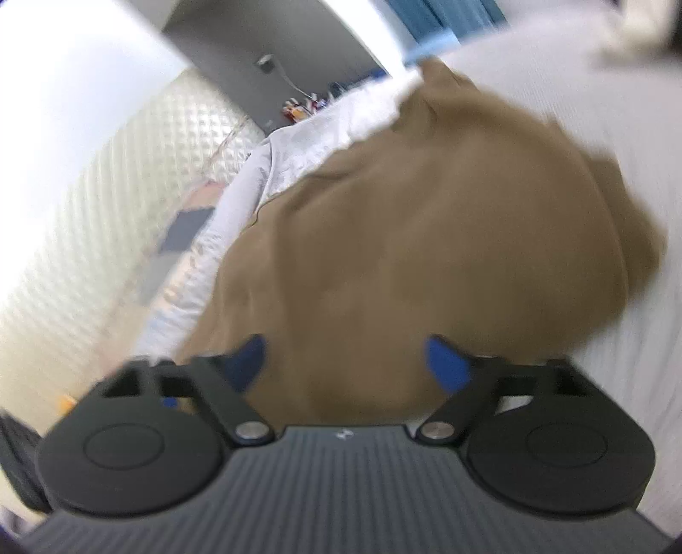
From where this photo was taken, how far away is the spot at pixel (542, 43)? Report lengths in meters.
Depth: 0.392m.
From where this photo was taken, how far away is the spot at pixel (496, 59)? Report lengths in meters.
Depth: 0.460m.
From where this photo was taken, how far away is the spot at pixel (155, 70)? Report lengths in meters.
Depth: 1.013m.
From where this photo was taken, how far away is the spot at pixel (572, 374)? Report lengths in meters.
Depth: 0.070m.
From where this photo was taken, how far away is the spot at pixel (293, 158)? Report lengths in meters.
Depth: 0.821m.
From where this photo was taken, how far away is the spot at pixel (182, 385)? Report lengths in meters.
Depth: 0.078m.
